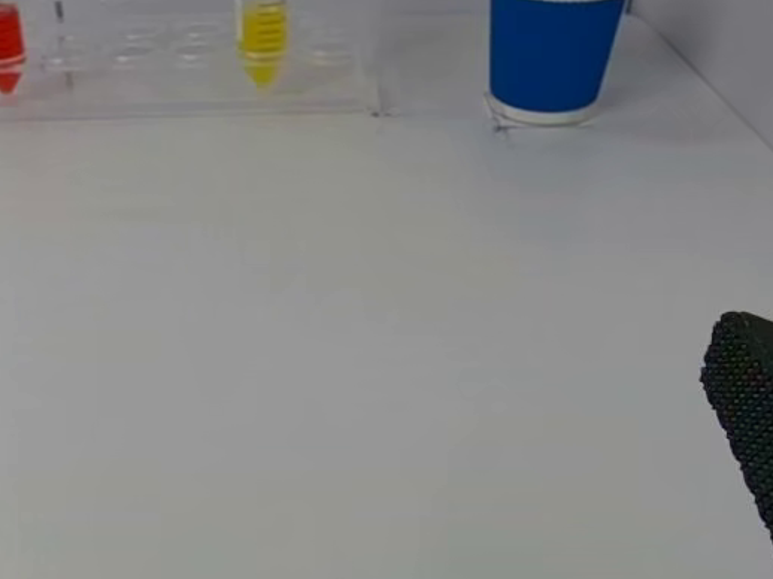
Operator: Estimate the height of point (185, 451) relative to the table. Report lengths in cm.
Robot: 0.0 centimeters
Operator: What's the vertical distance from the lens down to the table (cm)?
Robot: 21.4 centimeters
